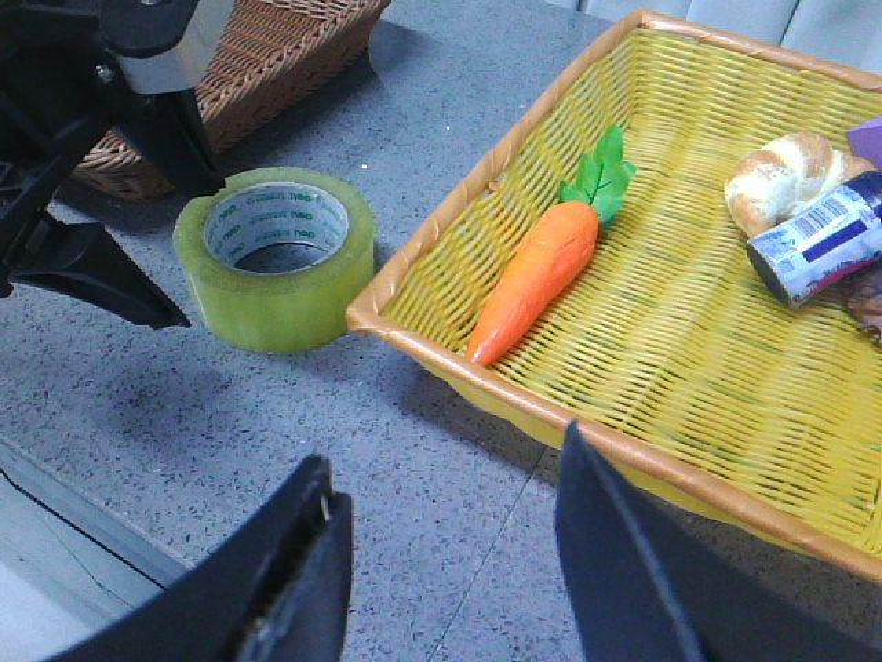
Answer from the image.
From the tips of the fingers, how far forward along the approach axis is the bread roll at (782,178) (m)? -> About 0.338 m.
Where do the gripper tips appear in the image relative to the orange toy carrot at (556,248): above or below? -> Below.
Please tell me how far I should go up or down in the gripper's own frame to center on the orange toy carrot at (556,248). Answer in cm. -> Down 3.0 cm.
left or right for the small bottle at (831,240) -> Right.
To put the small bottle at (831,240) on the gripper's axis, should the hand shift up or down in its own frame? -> Down.
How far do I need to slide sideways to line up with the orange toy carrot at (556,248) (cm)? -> Right 6.3 cm.
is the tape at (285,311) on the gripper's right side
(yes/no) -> No.
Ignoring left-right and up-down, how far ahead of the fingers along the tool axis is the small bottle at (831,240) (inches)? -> About 10.8 in.
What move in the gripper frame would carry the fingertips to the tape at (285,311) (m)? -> Left 0.085 m, then down 0.054 m, then forward 0.241 m.
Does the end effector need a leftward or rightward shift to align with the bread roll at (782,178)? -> Right.
